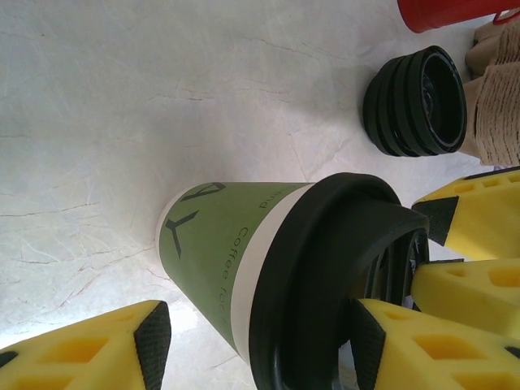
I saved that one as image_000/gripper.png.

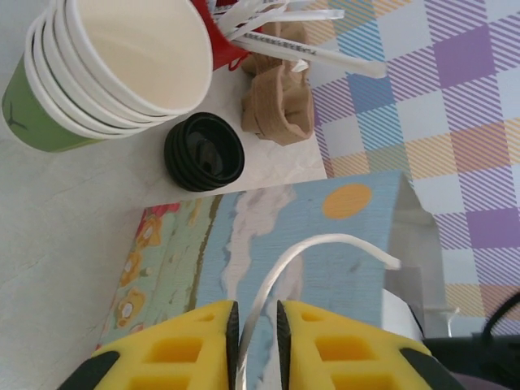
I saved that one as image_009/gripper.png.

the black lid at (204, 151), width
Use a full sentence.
Measured across, the black lid at (204, 151) comes to 97 mm.
